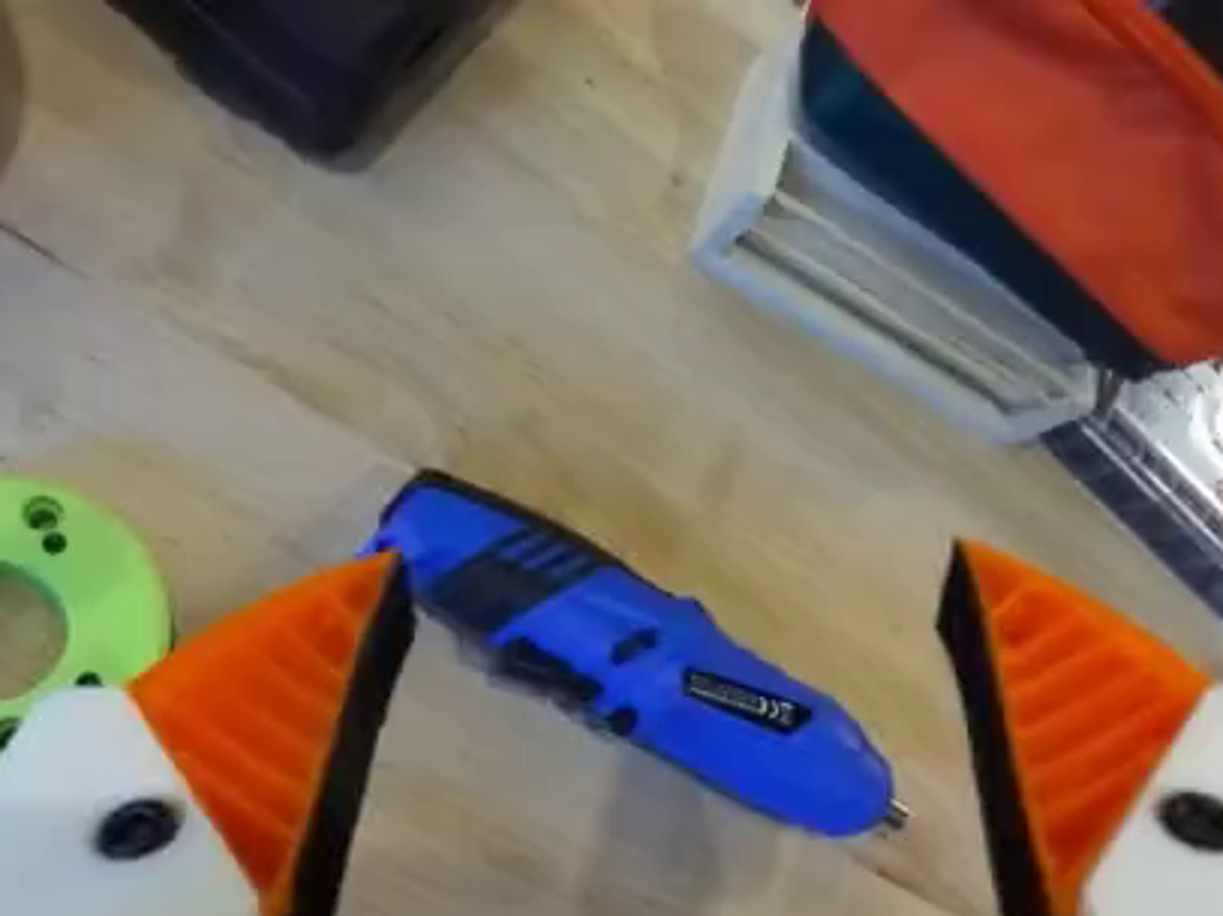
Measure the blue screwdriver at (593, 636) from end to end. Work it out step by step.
Actual span ≈ 20.2 cm
Endpoints: (380, 518), (900, 806)
Apparent span = sqrt((900 - 380)^2 + (806 - 518)^2) = 594 px
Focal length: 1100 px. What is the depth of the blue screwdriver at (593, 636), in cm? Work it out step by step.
Depth = focal length * actual span / apparent span = 1100 * 20.2 / 594 = 37.4 cm
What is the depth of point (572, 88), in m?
0.453
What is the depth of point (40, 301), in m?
0.332
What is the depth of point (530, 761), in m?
0.367
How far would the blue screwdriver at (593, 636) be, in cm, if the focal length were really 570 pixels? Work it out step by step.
Depth = focal length * actual span / apparent span = 570 * 20.2 / 594 = 19.4 cm
